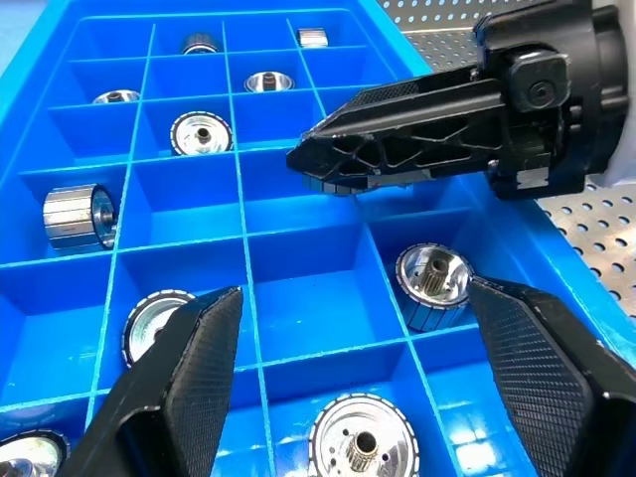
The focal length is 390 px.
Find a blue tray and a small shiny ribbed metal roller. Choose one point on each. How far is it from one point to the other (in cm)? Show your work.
Blue tray: at (209, 223), depth ≈ 21.5 cm
Small shiny ribbed metal roller: at (80, 214), depth ≈ 16.9 cm
Offset across the image ≈ 4.4 cm
Depth offset = 21.5 - 16.9 = 4.6 cm
Total distance = sqrt(offset across the image^2 + depth offset^2) = sqrt(4.4^2 + 4.6^2) = 6.4 cm
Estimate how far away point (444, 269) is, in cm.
17.7
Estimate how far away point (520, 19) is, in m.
0.117
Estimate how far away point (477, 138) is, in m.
0.125
